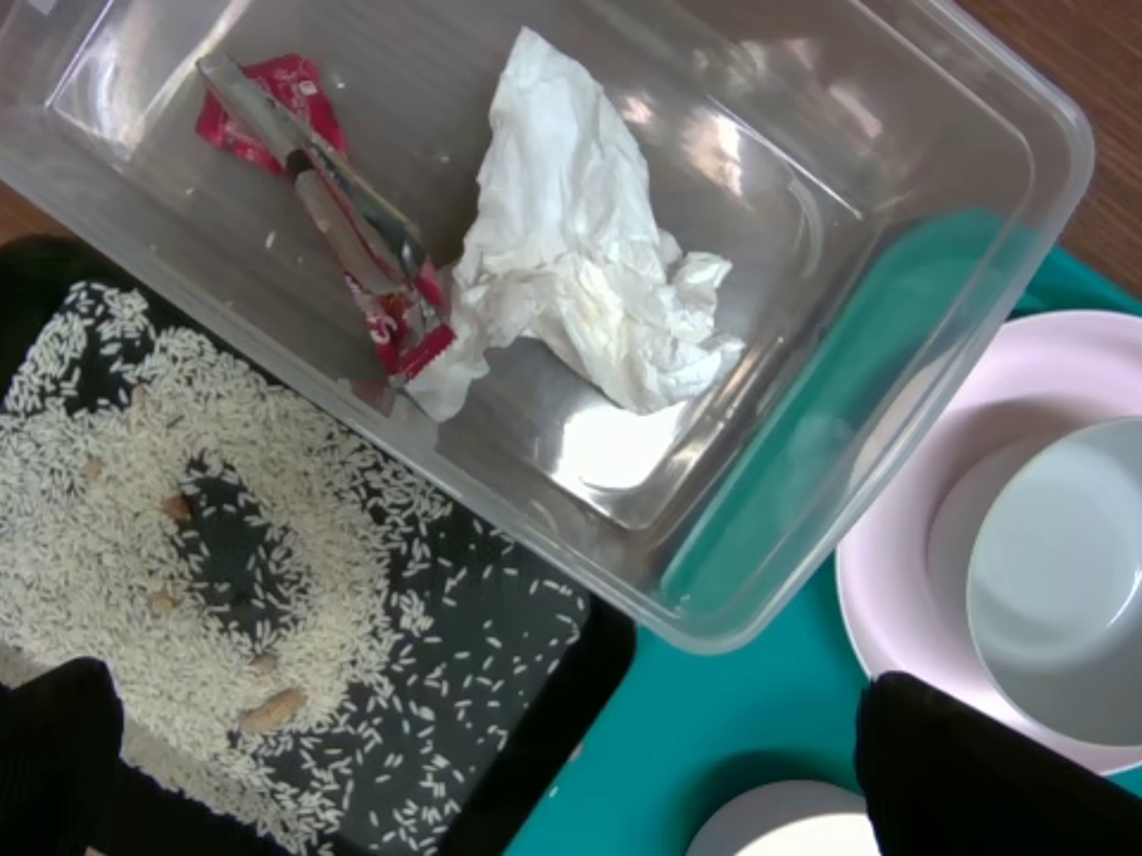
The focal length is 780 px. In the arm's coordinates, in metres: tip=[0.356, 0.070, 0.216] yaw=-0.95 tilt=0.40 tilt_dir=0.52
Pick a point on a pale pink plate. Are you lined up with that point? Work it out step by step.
Pale pink plate: at (1078, 369)
Where the gripper would land: (472, 526)
Gap right in the picture ≈ 0.244 m
Gap up in the picture ≈ 0.048 m
Picture right, in the arm's axes = (cos(yaw), sin(yaw)) = (cos(-0.95), sin(-0.95)) = (0.582, -0.813)
Picture up, in the arm's axes = (-sin(yaw), cos(yaw)) = (0.813, 0.582)
Move = gap right × picture right + gap up × picture up = 0.244 × (0.582, -0.813) + 0.048 × (0.813, 0.582) = (0.181, -0.170) m
New position = tip + move = (0.356, 0.070) + (0.181, -0.170) = (0.537, -0.100) m
Distance to move = √(0.181² + (-0.170)²) = 0.248 m
Lined up (within 0.02 m)? 0.248 ≥ 0.02, so no
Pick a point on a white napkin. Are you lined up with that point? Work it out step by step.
White napkin: at (572, 274)
Where the gripper would land: (472, 526)
Gap right in the picture ≈ 0.034 m
Gap up in the picture ≈ 0.078 m
Picture right, in the arm's axes = (cos(yaw), sin(yaw)) = (cos(-0.95), sin(-0.95)) = (0.582, -0.813)
Picture up, in the arm's axes = (-sin(yaw), cos(yaw)) = (0.813, 0.582)
Move = gap right × picture right + gap up × picture up = 0.034 × (0.582, -0.813) + 0.078 × (0.813, 0.582) = (0.083, 0.018) m
New position = tip + move = (0.356, 0.070) + (0.083, 0.018) = (0.439, 0.088) m
Distance to move = √(0.083² + 0.018²) = 0.085 m
Lined up (within 0.02 m)? 0.085 ≥ 0.02, so no
